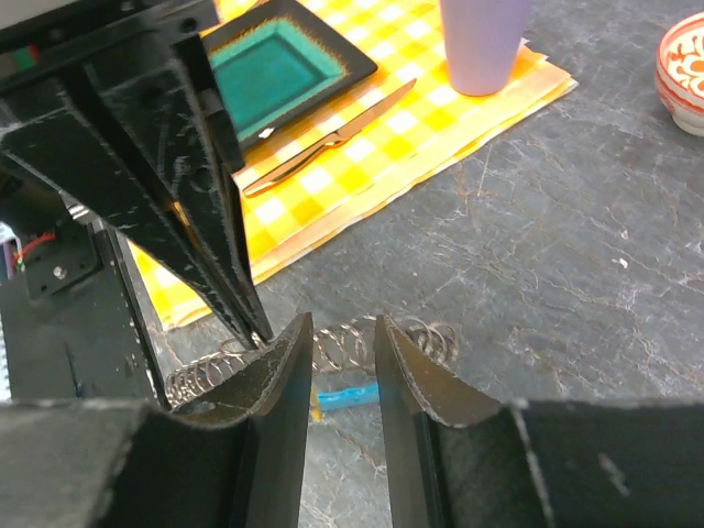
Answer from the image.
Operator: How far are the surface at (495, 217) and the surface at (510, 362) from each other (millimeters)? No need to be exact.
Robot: About 123 millimeters.
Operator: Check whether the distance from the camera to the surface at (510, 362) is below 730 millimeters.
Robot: Yes.
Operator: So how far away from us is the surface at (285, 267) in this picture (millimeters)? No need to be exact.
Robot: About 373 millimeters.
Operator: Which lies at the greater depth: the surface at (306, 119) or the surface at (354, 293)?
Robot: The surface at (306, 119).
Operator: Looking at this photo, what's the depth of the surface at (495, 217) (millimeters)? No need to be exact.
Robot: About 359 millimeters.
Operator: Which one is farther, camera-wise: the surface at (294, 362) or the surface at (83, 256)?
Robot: The surface at (83, 256).
